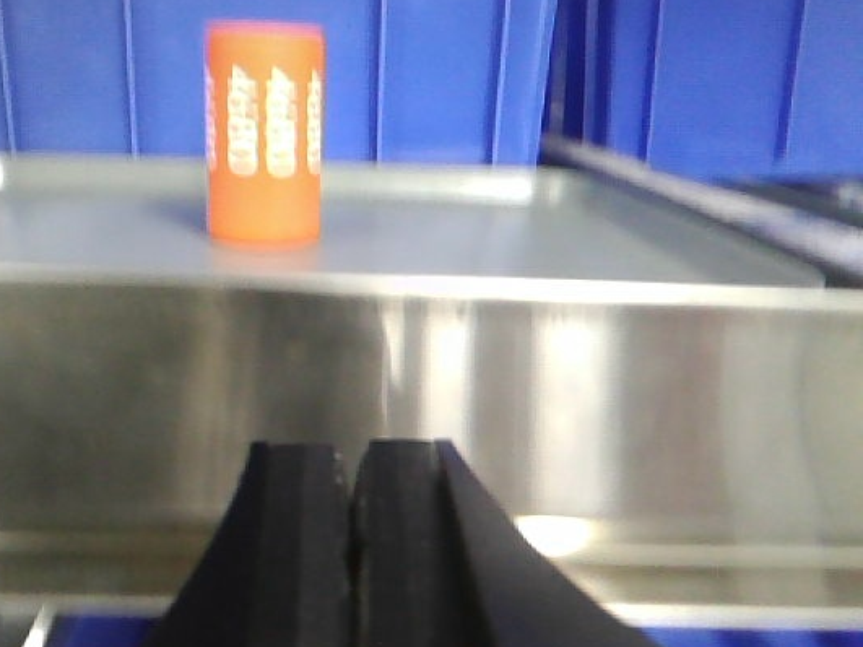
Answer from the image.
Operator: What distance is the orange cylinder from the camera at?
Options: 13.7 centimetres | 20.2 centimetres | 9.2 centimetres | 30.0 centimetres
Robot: 30.0 centimetres
